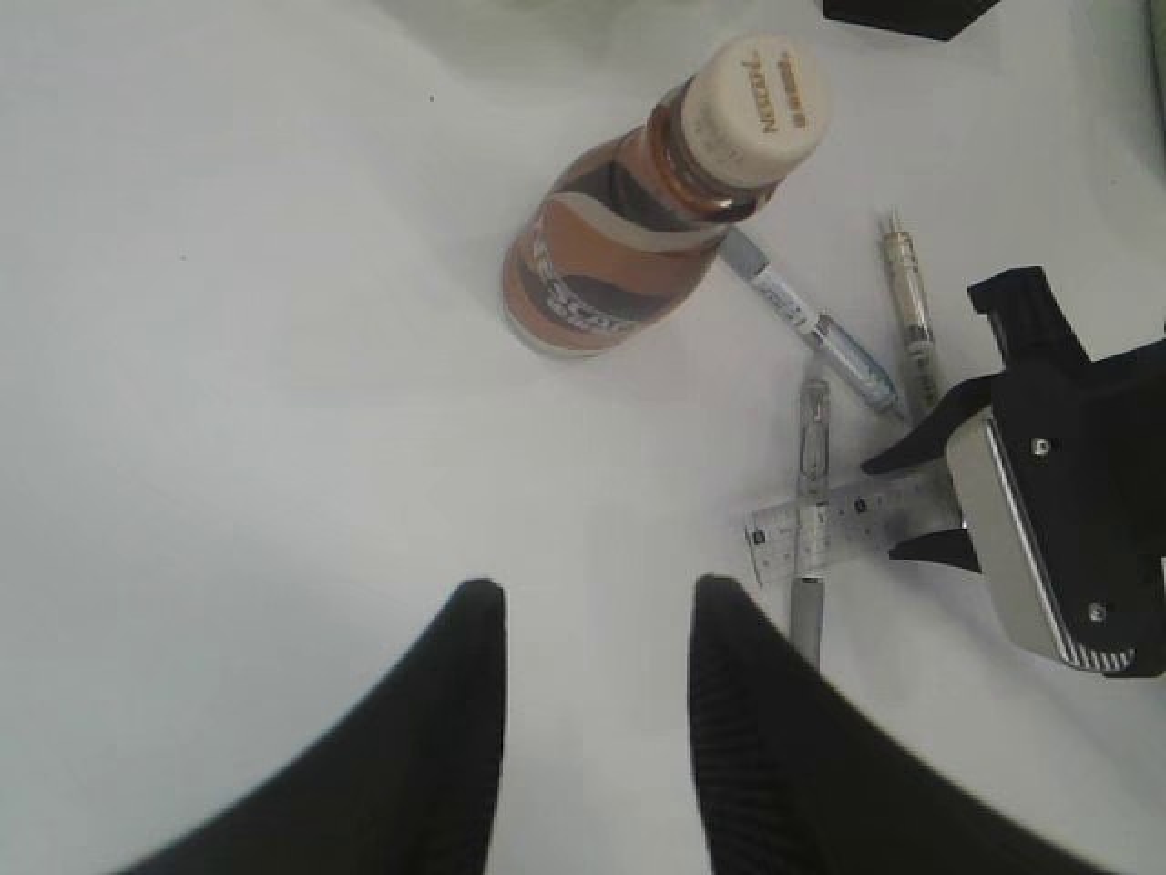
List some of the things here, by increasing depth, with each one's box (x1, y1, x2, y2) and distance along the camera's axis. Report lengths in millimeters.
- brown bottle: [503, 35, 829, 355]; 251 mm
- silver pen: [791, 379, 829, 667]; 387 mm
- clear ruler: [745, 465, 962, 585]; 390 mm
- silver pen: [720, 228, 904, 419]; 392 mm
- silver pen: [882, 210, 942, 421]; 415 mm

